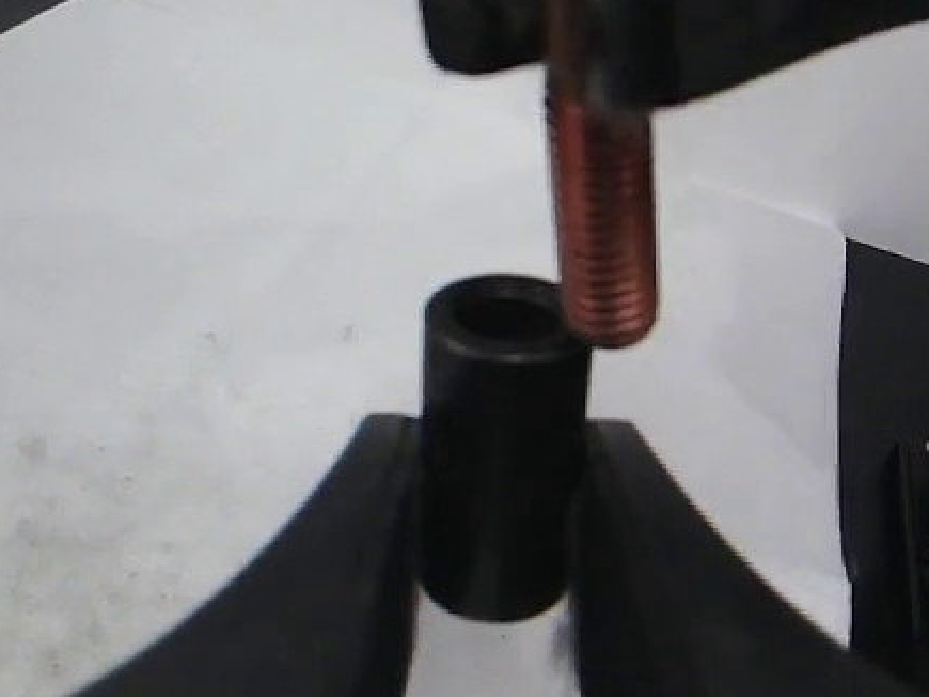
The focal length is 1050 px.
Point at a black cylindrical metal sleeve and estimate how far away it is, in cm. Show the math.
Location: (505, 413)
Edges: (498, 621), (510, 277)
Apparent span = sqrt((510 - 498)**2 + (621 - 277)**2) = 344 px
Physical span ~ 3.8 cm
Distance from the camera = focal length * physical span / apparent span = 1050 * 3.8 / 344 = 11.6 cm
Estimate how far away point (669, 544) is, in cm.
8.8
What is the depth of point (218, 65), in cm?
77.0
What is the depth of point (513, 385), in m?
0.104
